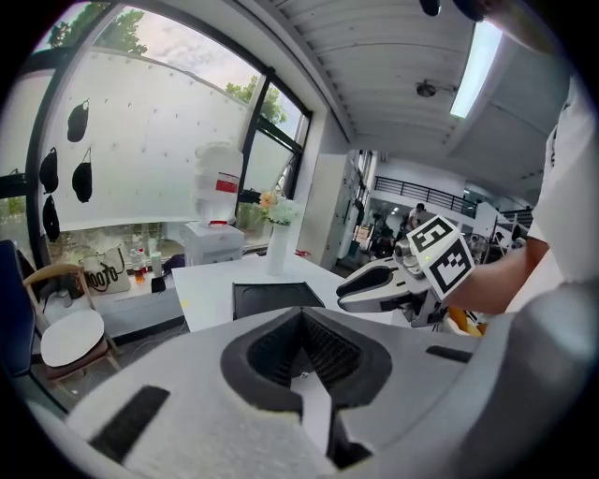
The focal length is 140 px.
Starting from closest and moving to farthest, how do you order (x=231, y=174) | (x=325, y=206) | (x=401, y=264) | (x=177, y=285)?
(x=401, y=264) < (x=177, y=285) < (x=231, y=174) < (x=325, y=206)

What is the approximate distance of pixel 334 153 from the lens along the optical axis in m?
2.218

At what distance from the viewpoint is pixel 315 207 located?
1881 mm

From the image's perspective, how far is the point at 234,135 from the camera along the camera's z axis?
3.714 ft

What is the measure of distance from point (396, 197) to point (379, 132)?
14.836 feet

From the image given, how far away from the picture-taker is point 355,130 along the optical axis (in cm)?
241.5

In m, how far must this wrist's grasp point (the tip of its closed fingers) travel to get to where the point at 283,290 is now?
0.336

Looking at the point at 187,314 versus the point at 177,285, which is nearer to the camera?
the point at 187,314

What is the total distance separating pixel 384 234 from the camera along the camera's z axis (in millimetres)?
2445

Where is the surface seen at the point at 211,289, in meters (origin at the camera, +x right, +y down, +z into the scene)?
(-0.302, 0.178, 0.424)

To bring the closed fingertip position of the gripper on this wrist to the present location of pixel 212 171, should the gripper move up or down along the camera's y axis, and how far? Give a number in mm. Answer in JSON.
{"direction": "up", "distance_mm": 403}

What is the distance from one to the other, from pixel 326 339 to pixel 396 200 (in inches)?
290.82

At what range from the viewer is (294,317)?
0.307 ft

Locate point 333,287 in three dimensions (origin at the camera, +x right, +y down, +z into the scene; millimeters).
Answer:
(163, 236, 637)

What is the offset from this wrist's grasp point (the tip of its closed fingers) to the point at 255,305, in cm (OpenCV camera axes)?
(-11.9, 11.8, 22.0)

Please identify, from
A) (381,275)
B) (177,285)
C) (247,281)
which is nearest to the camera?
(381,275)

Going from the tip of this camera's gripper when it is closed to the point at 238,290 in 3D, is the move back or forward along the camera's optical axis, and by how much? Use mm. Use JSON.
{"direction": "forward", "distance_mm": 255}

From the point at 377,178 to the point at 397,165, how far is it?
1142mm

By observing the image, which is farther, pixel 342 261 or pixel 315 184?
pixel 342 261

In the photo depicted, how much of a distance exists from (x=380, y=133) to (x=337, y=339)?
135.58 inches

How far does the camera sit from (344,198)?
1.938 meters

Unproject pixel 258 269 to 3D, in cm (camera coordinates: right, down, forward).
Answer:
(-19.2, 15.3, 65.0)

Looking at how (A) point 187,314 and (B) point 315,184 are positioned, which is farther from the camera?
(B) point 315,184

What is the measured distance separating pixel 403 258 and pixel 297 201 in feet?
6.398

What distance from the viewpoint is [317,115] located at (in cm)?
174.5

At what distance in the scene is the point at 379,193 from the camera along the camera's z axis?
6071 mm

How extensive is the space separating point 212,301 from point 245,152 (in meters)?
1.368
